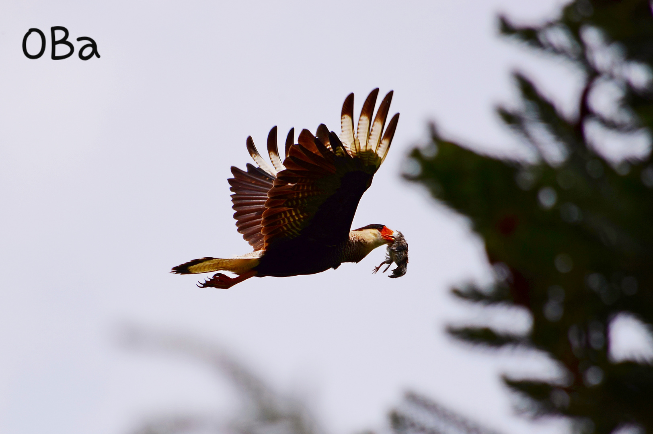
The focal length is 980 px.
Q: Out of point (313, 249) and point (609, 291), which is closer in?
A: Point (609, 291).
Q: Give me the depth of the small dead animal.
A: 2.6 meters.
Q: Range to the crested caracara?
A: 2.4 meters.
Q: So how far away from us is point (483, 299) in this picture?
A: 1.2 meters.
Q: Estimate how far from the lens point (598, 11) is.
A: 1.2 meters.
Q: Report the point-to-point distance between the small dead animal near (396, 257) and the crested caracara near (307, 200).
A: 0.3 meters.
